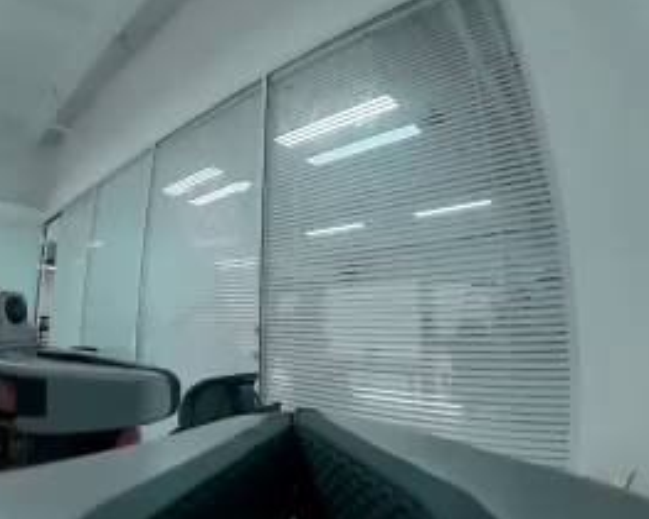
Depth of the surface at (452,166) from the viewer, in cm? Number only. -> 119.0
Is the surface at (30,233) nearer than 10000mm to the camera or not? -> Yes.
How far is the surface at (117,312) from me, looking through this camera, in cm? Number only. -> 265.7
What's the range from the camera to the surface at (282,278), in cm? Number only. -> 159.0
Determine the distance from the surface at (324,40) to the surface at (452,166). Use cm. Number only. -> 98.1
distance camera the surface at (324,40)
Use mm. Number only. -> 1644
